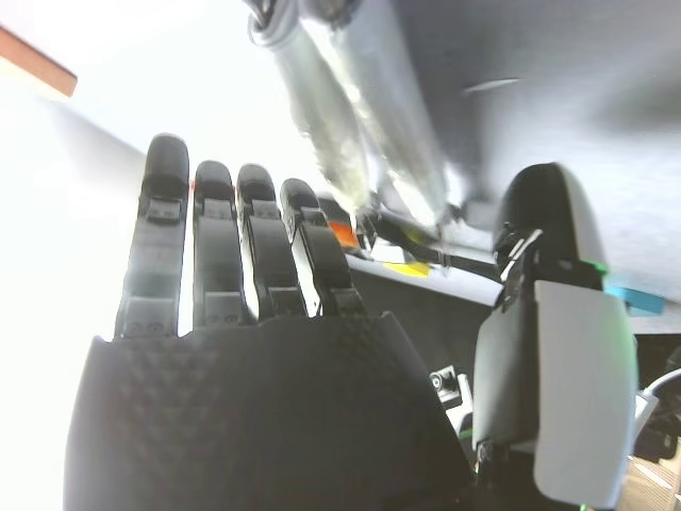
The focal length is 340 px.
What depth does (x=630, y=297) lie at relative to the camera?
255 millimetres
